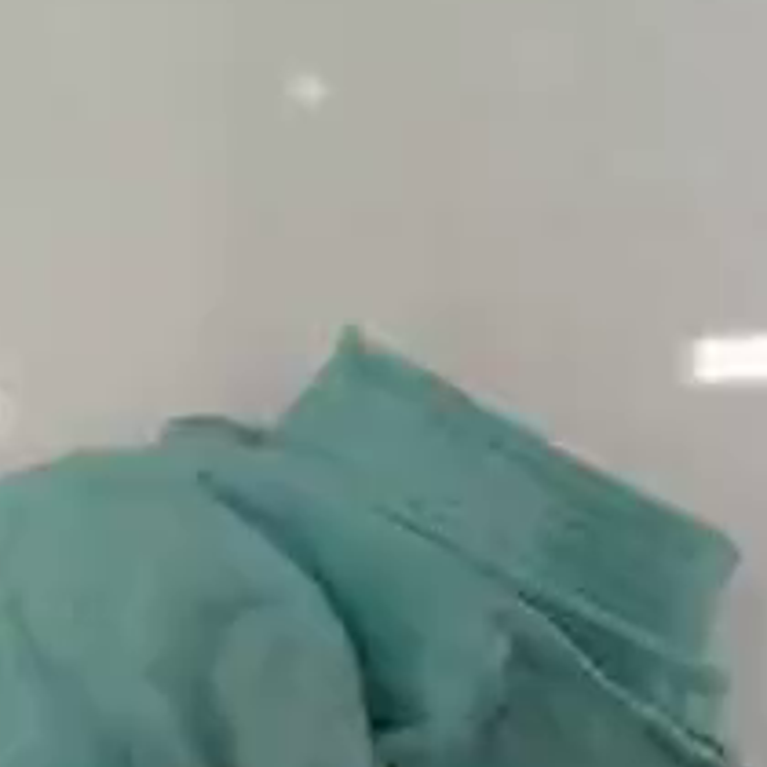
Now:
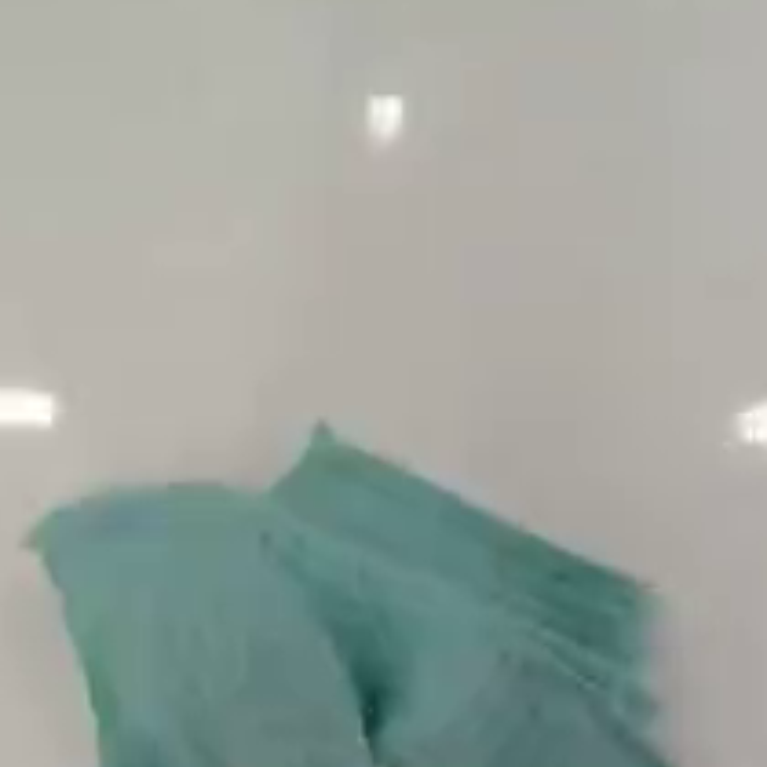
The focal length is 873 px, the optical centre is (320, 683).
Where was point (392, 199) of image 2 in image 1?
[167, 317]
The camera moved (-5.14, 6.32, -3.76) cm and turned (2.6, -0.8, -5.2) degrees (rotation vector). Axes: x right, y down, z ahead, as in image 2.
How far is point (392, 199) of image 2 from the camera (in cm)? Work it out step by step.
Same point in image 1: (167, 317)
Lens distortion: small
With the camera's turn undone = (167, 317) rotated by (-2.6, 0.8, 5.2) degrees = (213, 352)
Shift in x = 213 − 392 = -179 px
Pixels from centre = 213 − 320 = -107 px
Depth = (focal length × move right − pixels from centre × move ahead) ÷ shift = (873 × (-5.14) − (-107) × (-3.76)) ÷ (-179) = (-4487.22 − 402.32) ÷ (-179) = -4889.54 ÷ (-179) = 27.3 cm
